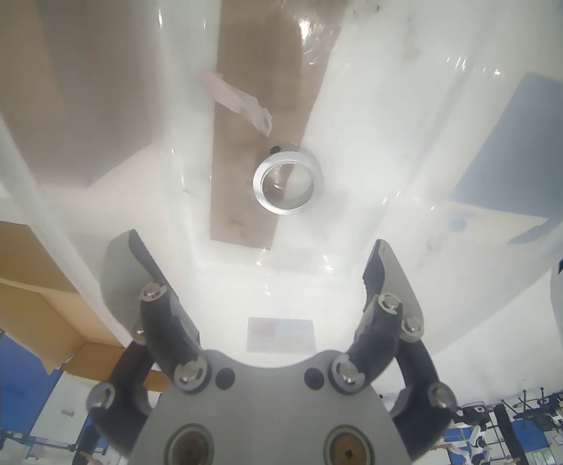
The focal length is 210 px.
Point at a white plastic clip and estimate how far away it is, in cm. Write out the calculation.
Position in the image: (238, 103)
Edge pixels: (201, 75), (272, 125)
Span in the image = √((272 − 201)² + (125 − 75)²) = 87 px
Physical span ≈ 5.4 cm
Distance from the camera = focal length × physical span / span in the image = 210 × 5.4 / 87 = 13.0 cm
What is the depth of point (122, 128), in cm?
12.4
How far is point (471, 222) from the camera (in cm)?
17.8
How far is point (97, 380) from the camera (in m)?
0.360
